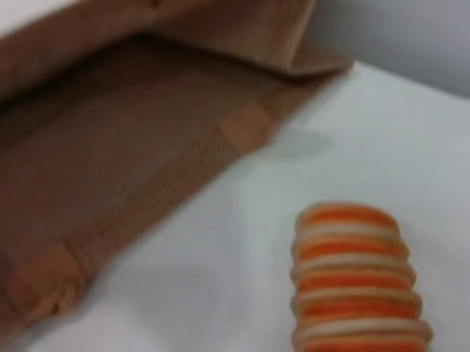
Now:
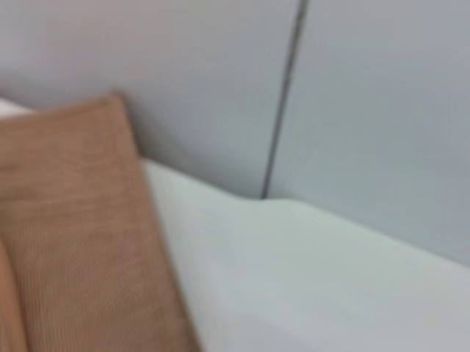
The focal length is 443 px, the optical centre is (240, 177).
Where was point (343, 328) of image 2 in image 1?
out of view
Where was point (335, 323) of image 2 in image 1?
out of view
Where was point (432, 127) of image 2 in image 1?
out of view
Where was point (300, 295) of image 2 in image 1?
out of view
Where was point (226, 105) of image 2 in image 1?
out of view
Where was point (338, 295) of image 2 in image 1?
out of view
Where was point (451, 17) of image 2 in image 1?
out of view
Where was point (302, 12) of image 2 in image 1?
out of view
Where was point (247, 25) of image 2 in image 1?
out of view
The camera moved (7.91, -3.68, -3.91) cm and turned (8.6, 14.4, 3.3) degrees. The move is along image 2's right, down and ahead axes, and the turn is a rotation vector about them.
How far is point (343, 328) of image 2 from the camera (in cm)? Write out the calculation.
Match in image 1: out of view, so can't triangulate
Depth ~ 36.8 cm
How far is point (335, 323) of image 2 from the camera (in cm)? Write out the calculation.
Match in image 1: out of view, so can't triangulate
Depth ~ 37.1 cm
